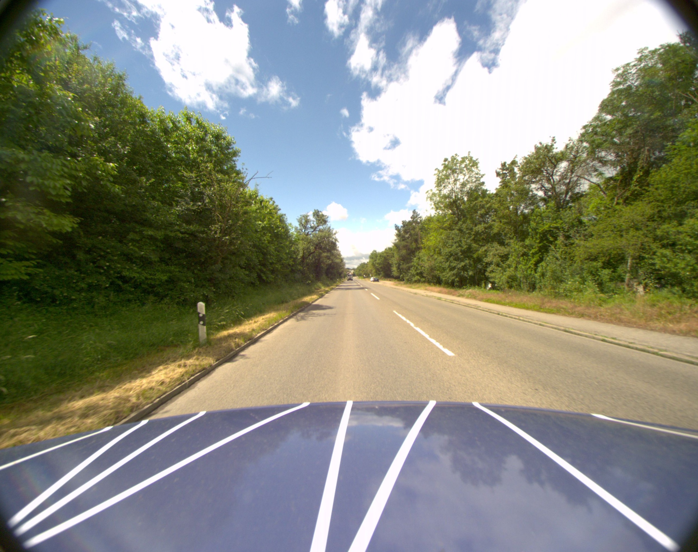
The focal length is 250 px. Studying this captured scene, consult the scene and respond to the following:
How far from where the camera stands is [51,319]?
6.09 m

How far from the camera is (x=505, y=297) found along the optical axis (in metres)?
13.6

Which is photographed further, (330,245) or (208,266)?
(330,245)

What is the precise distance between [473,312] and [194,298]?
38.1 ft

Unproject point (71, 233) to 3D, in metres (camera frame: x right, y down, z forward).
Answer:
(-6.13, -0.99, 5.39)

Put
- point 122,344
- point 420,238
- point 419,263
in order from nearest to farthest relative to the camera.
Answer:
1. point 122,344
2. point 419,263
3. point 420,238

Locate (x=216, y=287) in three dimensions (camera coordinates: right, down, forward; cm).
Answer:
(-617, 42, 1128)

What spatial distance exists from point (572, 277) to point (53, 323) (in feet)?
66.5

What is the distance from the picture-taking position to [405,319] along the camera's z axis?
9.25 metres

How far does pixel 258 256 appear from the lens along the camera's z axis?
17.2 metres

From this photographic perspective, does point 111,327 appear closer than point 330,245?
Yes

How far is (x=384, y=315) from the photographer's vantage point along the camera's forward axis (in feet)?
34.2

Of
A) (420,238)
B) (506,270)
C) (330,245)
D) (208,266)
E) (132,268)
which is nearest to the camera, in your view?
(132,268)

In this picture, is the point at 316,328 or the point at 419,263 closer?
the point at 316,328

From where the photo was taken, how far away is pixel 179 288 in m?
8.95

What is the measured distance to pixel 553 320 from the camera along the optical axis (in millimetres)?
9049

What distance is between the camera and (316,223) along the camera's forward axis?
33.5 m

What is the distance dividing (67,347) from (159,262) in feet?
22.6

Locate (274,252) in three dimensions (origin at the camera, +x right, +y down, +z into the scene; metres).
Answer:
(-5.80, -1.97, 18.79)

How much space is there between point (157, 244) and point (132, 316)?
2.50 m

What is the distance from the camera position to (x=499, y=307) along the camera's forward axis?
42.4ft

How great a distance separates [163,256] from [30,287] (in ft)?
12.2

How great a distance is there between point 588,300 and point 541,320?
3.88 metres
